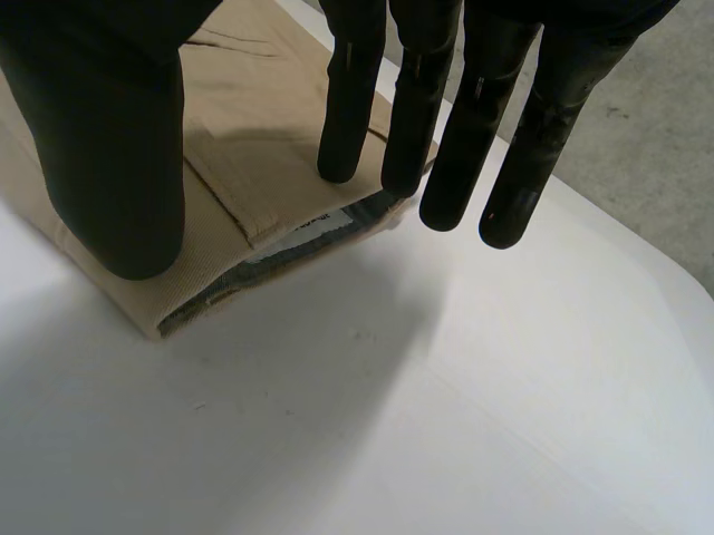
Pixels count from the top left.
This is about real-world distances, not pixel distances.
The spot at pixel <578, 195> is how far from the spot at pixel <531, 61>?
18.9 cm
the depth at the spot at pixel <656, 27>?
51.9 cm
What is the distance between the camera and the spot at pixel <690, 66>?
52.2 cm
